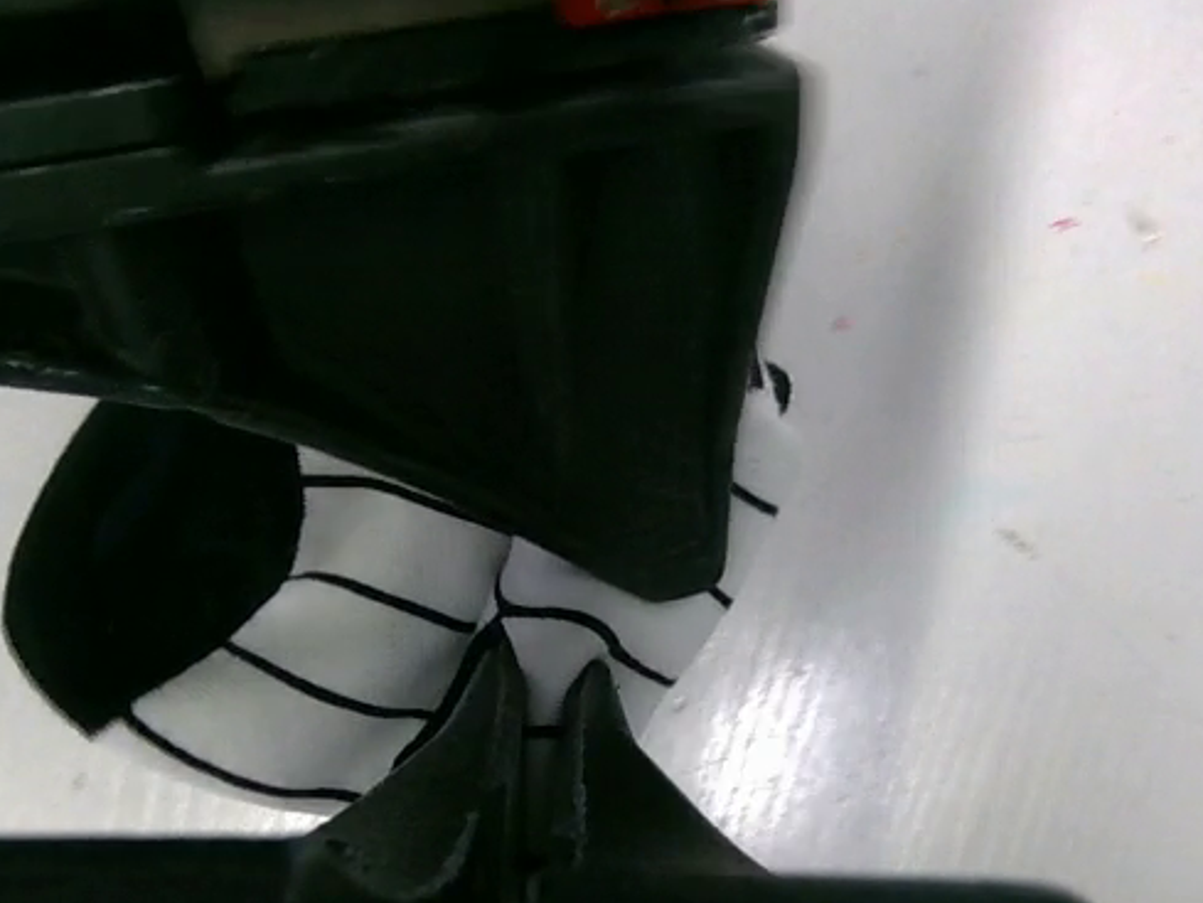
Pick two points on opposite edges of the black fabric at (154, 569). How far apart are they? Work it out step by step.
Actual span ≈ 3.6 cm
Edges: (35, 506), (247, 619)
Apparent span = √((247 - 35)² + (619 - 506)²) = 240 px
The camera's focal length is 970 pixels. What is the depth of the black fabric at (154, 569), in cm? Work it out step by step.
Distance from the camera = focal length × actual span / apparent span = 970 × 3.6 / 240 = 14.6 cm
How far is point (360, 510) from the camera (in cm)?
16.0
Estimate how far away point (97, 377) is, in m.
0.090
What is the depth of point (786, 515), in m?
0.168
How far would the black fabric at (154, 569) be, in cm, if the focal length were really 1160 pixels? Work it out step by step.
Distance from the camera = focal length × actual span / apparent span = 1160 × 3.6 / 240 = 17.4 cm
